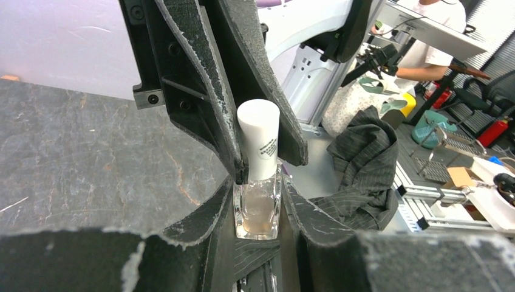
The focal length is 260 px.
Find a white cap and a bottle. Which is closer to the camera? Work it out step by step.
White cap: at (258, 111), depth ≈ 9.6 cm
Bottle: at (256, 199), depth ≈ 11.7 cm
Compare the depths: 9.6 < 11.7
Closer: white cap
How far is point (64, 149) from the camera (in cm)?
54.9
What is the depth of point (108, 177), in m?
0.533
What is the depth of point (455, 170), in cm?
212.9
